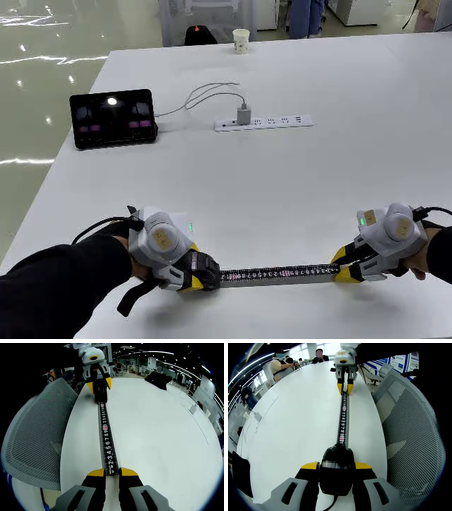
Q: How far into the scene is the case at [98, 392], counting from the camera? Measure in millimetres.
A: approx. 236 millimetres
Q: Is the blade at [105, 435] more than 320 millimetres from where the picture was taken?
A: no
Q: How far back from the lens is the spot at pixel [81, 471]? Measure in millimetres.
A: approx. 123 millimetres
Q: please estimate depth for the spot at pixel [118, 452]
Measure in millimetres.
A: approx. 144 millimetres
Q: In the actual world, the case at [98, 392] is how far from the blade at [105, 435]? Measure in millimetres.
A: approx. 171 millimetres
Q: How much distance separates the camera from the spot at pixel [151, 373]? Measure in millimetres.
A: approx. 433 millimetres
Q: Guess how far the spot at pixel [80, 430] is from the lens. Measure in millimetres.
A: approx. 180 millimetres
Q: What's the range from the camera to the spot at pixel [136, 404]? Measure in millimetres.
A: approx. 229 millimetres
